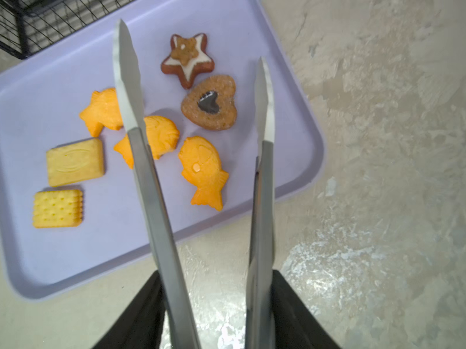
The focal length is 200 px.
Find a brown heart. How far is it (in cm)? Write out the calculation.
Pixel: (209, 104)
Edge pixels: (181, 104), (234, 101)
Apparent span = √((234 − 181)² + (104 − 101)²) = 53 px
Real span ≈ 4.9 cm
Depth = focal length × real span / apparent span = 200 × 4.9 / 53 = 18.5 cm
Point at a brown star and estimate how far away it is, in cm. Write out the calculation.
Pixel: (188, 58)
Edge pixels: (162, 62), (212, 59)
Apparent span = √((212 − 162)² + (62 − 59)²) = 50 px
Real span ≈ 4.9 cm
Depth = focal length × real span / apparent span = 200 × 4.9 / 50 = 19.6 cm
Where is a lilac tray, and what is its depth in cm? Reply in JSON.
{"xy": [31, 121], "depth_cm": 22.0}
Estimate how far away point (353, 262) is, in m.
0.162
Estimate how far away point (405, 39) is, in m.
0.176
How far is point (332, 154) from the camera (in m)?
0.173
